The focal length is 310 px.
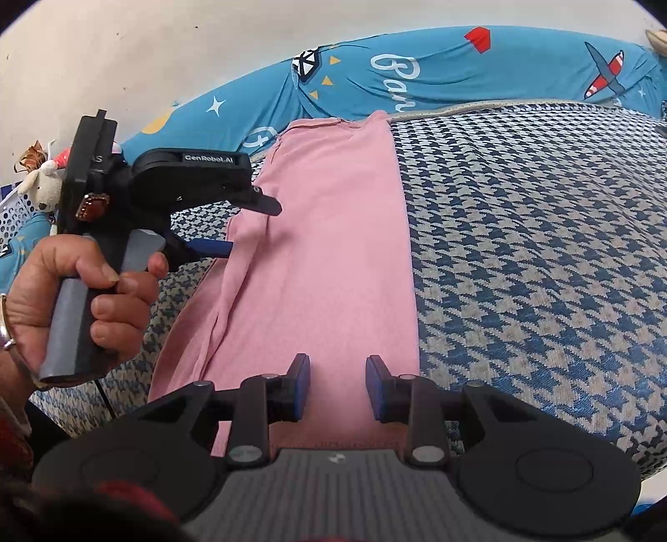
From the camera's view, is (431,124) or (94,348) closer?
(94,348)

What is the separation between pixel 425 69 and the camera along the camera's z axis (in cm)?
41.5

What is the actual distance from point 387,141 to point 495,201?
0.208 m

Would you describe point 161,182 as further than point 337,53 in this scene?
No

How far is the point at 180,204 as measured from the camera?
0.645 ft

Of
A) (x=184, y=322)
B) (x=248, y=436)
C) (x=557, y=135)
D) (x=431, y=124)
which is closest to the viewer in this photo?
(x=248, y=436)

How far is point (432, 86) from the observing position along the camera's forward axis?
42.9cm

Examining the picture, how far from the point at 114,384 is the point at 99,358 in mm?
144

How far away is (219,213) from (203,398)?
397 mm

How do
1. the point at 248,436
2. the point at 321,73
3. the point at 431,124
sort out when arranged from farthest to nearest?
the point at 321,73, the point at 431,124, the point at 248,436

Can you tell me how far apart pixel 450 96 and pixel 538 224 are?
1.141 ft

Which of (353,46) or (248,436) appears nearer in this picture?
(248,436)

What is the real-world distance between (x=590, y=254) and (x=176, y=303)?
39.1 cm

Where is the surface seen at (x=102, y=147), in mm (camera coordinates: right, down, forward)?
(-154, -94, 146)

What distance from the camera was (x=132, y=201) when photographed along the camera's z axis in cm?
17.2

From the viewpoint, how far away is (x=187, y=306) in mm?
281

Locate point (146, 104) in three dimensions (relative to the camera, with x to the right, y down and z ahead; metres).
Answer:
(-0.498, -0.488, 0.596)

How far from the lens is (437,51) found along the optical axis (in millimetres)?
392

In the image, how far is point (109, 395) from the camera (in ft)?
0.820

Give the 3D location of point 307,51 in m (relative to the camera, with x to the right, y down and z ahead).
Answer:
(-0.055, -0.451, 0.460)

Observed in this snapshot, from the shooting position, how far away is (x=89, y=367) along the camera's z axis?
0.144 metres

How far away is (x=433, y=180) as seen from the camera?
0.986 feet

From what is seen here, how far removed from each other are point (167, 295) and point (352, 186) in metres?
0.246
